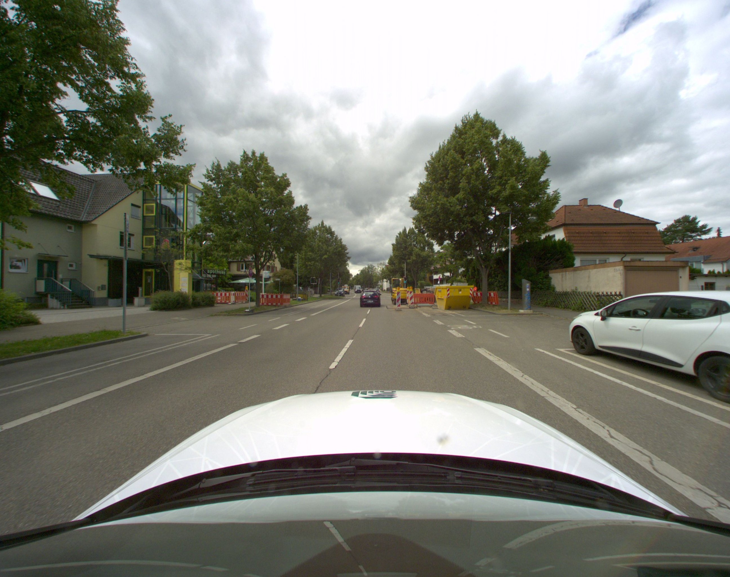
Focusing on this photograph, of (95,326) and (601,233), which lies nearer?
(95,326)

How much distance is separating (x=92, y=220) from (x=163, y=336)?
17969 mm

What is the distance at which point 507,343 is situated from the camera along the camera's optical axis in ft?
24.3

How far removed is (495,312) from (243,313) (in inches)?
596

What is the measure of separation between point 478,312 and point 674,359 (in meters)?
12.2

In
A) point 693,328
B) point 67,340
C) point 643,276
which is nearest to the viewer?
point 693,328

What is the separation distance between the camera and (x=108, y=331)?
959 centimetres

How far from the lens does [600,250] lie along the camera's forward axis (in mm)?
23317

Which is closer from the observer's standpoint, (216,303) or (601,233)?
(216,303)

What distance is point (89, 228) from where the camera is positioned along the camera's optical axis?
20.3m

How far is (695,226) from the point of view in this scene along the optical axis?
5539cm

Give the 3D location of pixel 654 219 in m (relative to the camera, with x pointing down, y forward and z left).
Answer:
(-5.95, 24.38, -25.41)

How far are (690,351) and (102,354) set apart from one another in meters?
11.8

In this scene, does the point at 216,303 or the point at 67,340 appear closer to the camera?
the point at 67,340

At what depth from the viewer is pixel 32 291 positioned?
17612mm

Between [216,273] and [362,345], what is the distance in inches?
1138

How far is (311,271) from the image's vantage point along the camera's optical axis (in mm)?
41557

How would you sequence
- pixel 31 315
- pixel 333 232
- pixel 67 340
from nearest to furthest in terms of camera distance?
pixel 67 340
pixel 31 315
pixel 333 232

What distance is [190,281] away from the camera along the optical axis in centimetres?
1946

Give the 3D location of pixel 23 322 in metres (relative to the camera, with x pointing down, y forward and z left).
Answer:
(1.32, 10.25, 12.99)

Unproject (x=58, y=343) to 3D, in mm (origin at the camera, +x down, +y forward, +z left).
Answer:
(1587, 7835, 8934)

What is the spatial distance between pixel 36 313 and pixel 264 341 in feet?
34.7

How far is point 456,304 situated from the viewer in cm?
1895
